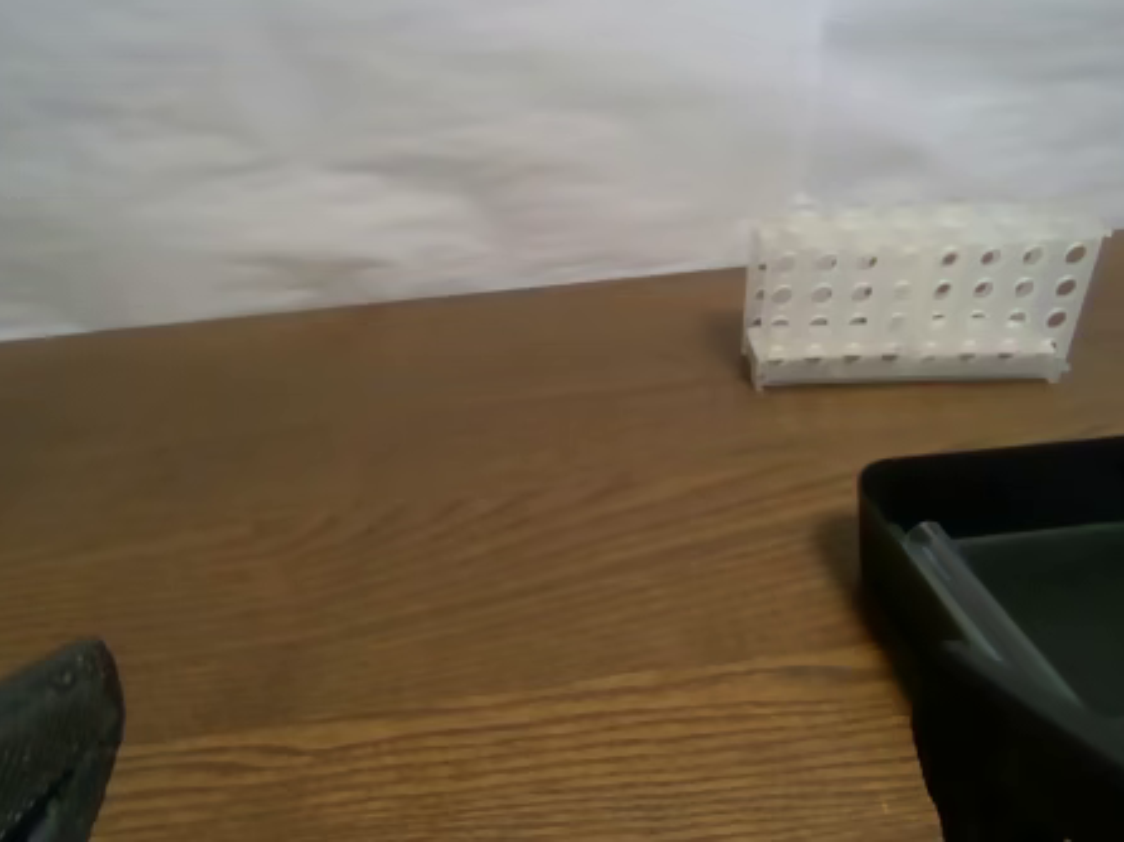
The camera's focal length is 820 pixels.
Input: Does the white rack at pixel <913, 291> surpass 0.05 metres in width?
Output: yes
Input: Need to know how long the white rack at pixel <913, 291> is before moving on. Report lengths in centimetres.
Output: 18.6 centimetres
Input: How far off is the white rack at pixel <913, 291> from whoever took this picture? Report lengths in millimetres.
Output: 464 millimetres
